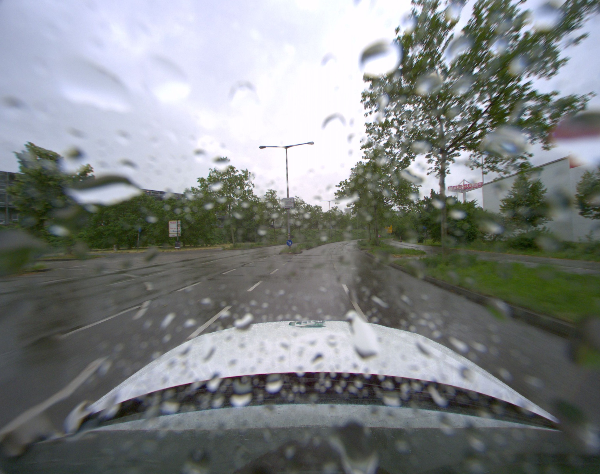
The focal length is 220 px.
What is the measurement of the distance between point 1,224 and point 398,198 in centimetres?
8141

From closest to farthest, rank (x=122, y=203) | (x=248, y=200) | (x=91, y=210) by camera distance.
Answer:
(x=248, y=200)
(x=91, y=210)
(x=122, y=203)

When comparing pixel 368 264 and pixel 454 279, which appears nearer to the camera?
pixel 454 279

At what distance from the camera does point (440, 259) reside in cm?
939

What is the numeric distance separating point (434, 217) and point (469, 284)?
2017cm

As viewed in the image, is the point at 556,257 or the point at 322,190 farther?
the point at 322,190

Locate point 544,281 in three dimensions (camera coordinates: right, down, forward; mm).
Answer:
(6286, 1187, 5875)

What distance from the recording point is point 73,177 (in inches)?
795

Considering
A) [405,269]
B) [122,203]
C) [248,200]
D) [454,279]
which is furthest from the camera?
[122,203]

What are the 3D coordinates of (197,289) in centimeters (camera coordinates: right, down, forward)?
(-307, 153, 645)

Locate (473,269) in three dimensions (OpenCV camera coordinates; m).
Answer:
(5.99, 1.19, 7.96)

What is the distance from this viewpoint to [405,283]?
7.13 metres

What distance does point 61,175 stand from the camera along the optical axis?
17558mm

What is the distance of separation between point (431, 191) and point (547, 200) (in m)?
22.6

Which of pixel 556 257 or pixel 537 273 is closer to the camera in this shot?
pixel 537 273

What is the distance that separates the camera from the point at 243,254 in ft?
66.4

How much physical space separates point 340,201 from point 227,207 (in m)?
14.7

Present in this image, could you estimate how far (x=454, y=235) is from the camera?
911 inches

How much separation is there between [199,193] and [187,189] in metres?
2.00

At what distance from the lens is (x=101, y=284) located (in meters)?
7.63

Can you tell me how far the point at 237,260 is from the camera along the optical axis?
14.4 metres

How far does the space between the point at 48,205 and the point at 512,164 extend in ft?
97.4

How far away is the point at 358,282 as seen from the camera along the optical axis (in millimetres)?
7305
